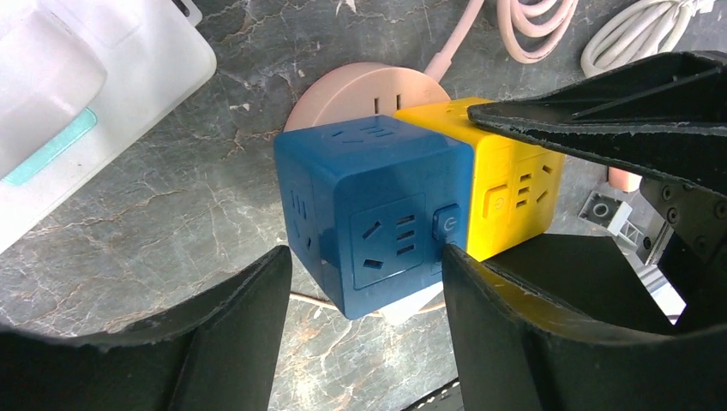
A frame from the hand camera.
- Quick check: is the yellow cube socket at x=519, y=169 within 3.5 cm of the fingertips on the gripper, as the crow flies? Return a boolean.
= False
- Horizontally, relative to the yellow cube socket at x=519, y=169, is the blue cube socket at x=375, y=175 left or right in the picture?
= left
